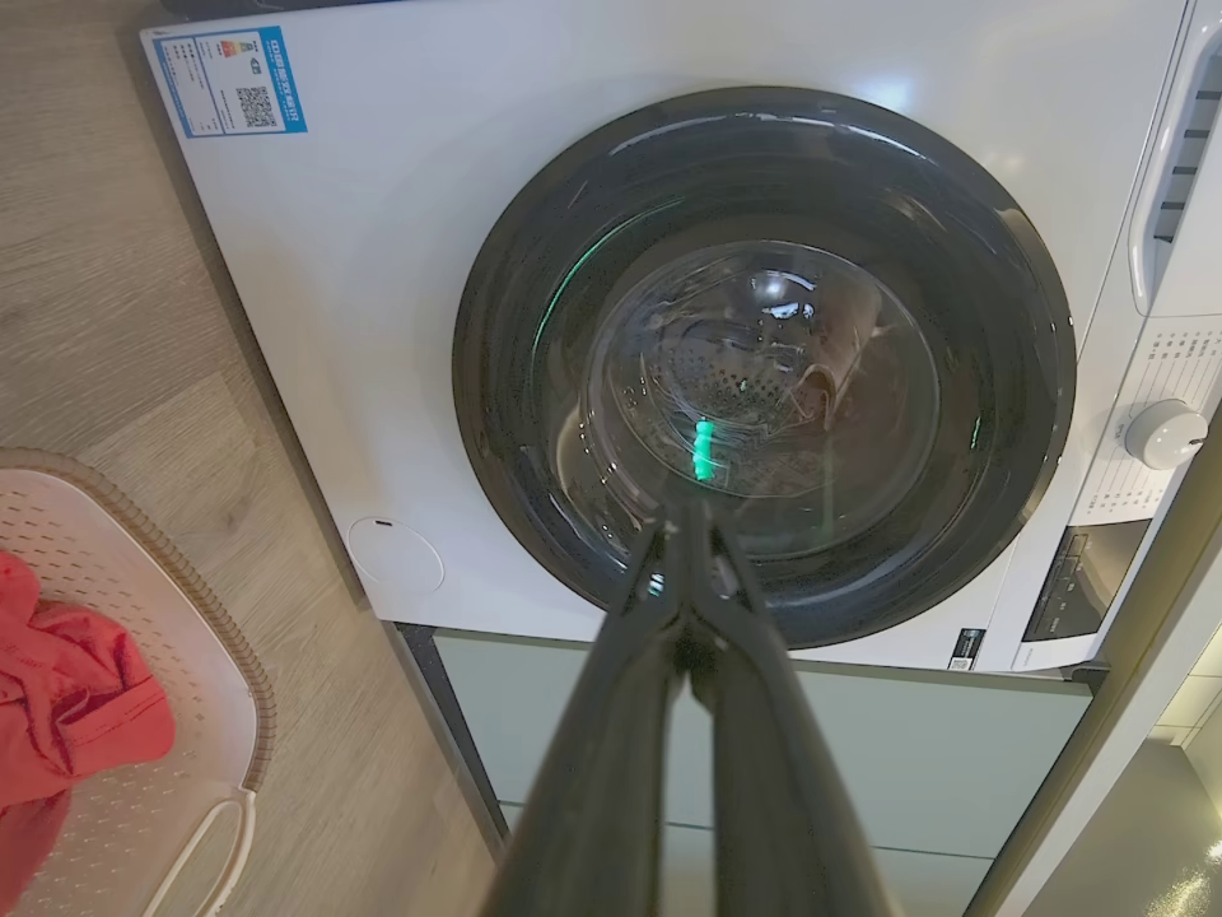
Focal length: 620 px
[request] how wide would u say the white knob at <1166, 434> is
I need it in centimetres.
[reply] 5.1 centimetres
